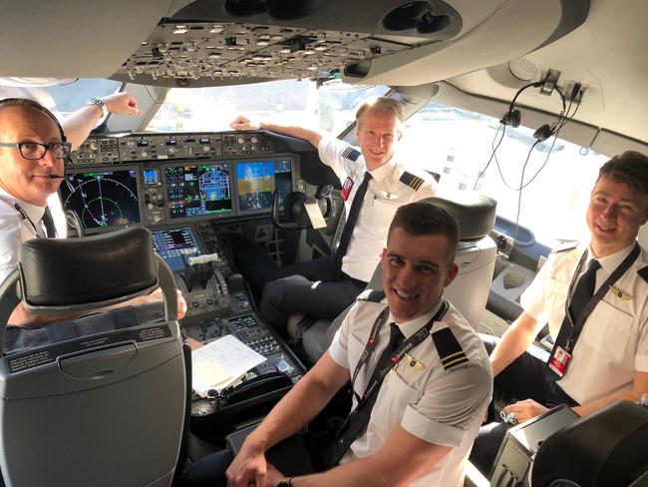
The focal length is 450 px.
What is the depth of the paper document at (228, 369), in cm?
214.8
